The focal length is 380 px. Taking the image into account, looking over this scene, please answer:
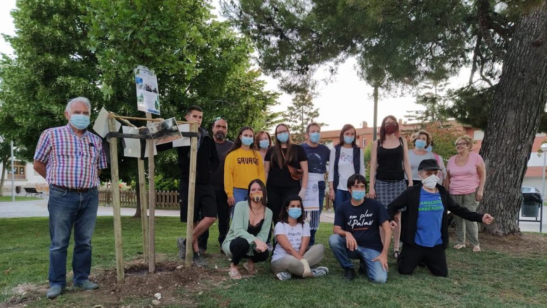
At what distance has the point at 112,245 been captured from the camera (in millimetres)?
6973

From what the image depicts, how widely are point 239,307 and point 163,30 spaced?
9.66 feet

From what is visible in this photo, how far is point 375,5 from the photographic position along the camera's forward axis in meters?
5.62

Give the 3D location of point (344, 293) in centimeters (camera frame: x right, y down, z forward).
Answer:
(71, 139, 379)

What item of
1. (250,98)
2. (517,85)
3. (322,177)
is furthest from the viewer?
(250,98)

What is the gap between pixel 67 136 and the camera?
378 centimetres

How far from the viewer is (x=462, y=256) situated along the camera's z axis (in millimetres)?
5539

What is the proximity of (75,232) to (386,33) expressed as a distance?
637 centimetres

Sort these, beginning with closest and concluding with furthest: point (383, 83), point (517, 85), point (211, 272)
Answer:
point (211, 272) < point (517, 85) < point (383, 83)

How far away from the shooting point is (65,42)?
10.3m

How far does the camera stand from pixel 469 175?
5.89 m

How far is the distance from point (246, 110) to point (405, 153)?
24.3 feet

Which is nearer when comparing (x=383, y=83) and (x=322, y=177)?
(x=322, y=177)

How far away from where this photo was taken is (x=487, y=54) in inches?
344

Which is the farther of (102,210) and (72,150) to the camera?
(102,210)

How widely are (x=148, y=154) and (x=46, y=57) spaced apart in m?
7.67

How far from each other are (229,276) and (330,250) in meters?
2.25

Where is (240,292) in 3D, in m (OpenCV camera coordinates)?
(-0.33, 1.39, 3.79)

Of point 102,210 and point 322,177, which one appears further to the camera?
point 102,210

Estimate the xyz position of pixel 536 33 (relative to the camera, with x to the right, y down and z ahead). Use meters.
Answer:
(4.51, -2.06, 6.48)

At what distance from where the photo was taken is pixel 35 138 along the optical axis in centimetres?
1047

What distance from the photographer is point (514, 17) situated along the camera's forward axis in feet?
23.4

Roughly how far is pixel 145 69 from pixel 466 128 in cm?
939
